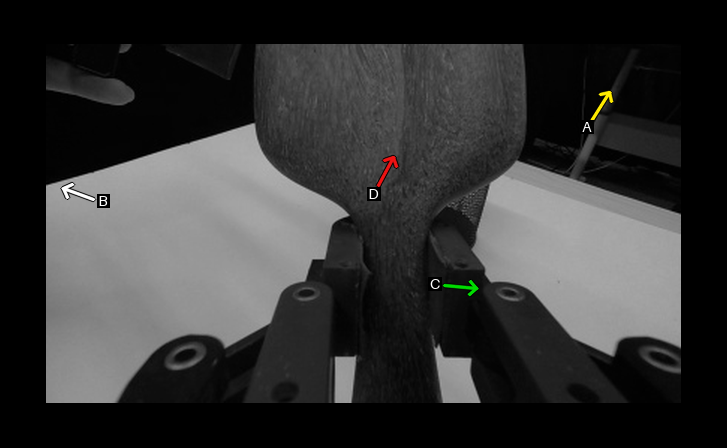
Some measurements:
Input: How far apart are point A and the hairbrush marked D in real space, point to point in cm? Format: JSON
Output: {"value_cm": 170.8}
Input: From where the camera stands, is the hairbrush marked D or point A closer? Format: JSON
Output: {"value": "hairbrush marked D"}
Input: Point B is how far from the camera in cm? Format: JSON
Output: {"value_cm": 38.5}
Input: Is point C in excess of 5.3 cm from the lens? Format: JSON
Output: {"value": true}
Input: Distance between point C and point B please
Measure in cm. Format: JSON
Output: {"value_cm": 49.8}
